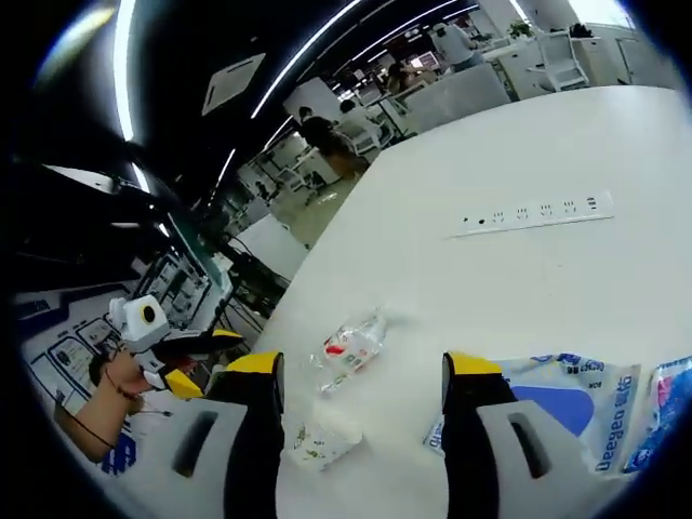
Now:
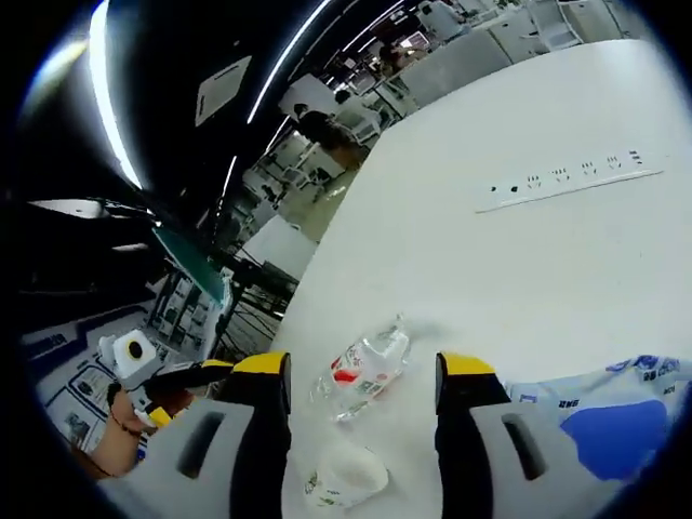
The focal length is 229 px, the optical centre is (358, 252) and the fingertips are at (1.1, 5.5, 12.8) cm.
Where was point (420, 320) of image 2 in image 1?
[395, 313]
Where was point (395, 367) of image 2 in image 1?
[372, 347]
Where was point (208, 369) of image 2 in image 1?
[217, 338]
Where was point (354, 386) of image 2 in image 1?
[340, 358]
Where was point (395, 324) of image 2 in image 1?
[375, 314]
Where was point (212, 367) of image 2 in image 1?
[221, 336]
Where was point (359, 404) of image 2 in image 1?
[342, 377]
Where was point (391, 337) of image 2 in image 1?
[372, 324]
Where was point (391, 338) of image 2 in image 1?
[372, 325]
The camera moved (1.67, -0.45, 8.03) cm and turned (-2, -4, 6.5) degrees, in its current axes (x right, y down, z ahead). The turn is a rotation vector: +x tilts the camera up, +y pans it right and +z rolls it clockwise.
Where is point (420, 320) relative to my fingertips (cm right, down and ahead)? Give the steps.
Match in image 1: (395, 313)
Lens distortion: small
Corrected for the turn = (395, 313) rotated by (2, 4, -6.5) degrees = (418, 300)
Disparity in y = 300 − 320 = -20 px
Pixels from centre = 300 − 252 = 48 px
Depth = (focal length × move down − pixels from centre × move ahead) / disparity = (229 × (-0.45) − 48 × 8.03) / (-20) = (-103.05 − 385.44) / (-20) = -488.49 / (-20) = 24.4 cm
Right of the camera ≈ 7.0 cm
Down from the camera ≈ 7.7 cm
From the fingertips = (right, down, depth) − fingertips = (7.0, 7.7, 24.4) − (1.1, 5.5, 12.8) = (5.9, 2.2, 11.6) cm
Is that point where the fingertips would close? no
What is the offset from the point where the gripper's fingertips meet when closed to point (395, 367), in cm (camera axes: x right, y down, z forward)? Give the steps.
Match in image 1: (372, 347)
Lens distortion: too large to triangulate
Depth ≈ 20.2 cm
Right of the camera ≈ 3.6 cm
Down from the camera ≈ 11.3 cm
From the fingertips = (right, down, depth) − fingertips = (3.6, 11.3, 20.2) − (1.1, 5.5, 12.8) = (2.5, 5.8, 7.4) cm
Is that point where the fingertips would close? no
